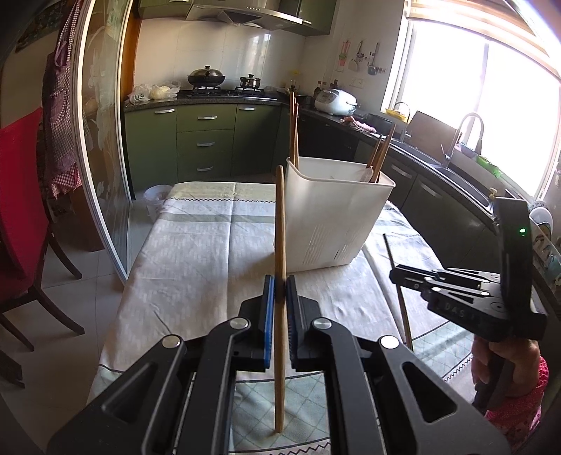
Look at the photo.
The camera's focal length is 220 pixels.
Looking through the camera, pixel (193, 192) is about 44 cm away.
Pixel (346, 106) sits 138 cm from the camera.
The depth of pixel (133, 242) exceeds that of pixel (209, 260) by 86 cm.
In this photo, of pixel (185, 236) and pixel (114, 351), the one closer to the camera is pixel (114, 351).
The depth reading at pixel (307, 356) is 7 cm.
